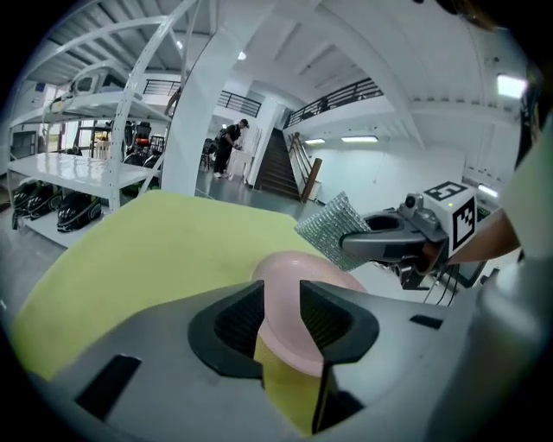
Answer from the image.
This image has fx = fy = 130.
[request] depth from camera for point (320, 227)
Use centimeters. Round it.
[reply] 16 centimeters
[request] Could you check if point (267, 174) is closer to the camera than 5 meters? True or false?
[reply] true
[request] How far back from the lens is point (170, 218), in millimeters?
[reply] 284 millimeters
